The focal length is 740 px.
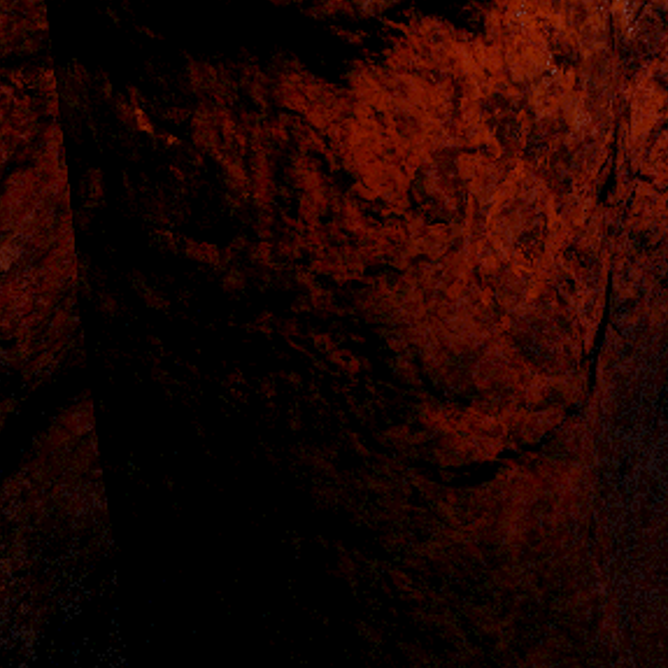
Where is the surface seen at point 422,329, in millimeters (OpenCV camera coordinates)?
(173, -18, 1676)

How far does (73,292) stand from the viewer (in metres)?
1.57

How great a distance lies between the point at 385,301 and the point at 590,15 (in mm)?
944

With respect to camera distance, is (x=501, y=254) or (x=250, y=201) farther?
(x=501, y=254)

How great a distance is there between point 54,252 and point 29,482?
1.75ft

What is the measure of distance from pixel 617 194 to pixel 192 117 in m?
1.45

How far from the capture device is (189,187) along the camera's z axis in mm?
1472

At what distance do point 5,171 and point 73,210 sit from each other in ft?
0.67

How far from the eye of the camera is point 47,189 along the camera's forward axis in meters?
1.39

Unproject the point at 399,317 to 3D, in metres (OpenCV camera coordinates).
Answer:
(0.12, -0.04, 1.64)

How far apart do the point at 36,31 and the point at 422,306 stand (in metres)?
0.97

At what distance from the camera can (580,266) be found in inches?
85.6

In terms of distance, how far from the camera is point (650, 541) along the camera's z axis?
2804 millimetres

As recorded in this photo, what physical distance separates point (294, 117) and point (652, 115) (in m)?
1.46

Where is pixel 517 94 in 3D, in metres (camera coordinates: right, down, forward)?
(0.41, -0.57, 1.81)

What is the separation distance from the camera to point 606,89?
6.94 ft

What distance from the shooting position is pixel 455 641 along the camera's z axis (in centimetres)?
181

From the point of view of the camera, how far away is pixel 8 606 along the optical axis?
158 centimetres

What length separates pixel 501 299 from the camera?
1.87 m
